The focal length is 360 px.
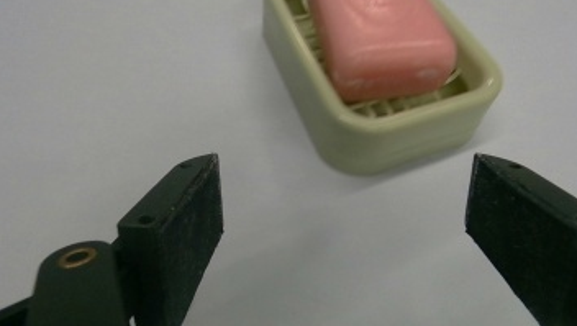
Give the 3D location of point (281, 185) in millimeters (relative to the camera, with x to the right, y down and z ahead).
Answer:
(-3, 10, 158)

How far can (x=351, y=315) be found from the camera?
0.429 ft

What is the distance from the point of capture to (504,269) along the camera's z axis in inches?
3.28

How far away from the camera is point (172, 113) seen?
178 mm

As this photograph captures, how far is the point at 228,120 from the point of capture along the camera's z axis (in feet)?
0.580

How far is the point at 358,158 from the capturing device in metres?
0.151

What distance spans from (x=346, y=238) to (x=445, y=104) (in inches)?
2.73

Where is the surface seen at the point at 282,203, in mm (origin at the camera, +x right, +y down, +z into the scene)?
(-2, 18, 154)

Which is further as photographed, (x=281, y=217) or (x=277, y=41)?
(x=277, y=41)

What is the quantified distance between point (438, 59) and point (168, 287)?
0.130 m

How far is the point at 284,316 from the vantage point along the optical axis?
131 mm

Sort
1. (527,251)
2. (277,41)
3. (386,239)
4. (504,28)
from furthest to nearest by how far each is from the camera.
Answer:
1. (504,28)
2. (277,41)
3. (386,239)
4. (527,251)

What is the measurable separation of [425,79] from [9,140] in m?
0.192

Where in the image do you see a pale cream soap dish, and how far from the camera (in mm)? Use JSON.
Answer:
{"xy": [377, 140], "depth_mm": 142}

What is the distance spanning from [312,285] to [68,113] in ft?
0.472

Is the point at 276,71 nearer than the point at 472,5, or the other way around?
the point at 276,71

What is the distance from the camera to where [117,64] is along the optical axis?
0.196 m

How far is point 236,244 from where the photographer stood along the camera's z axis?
145 millimetres
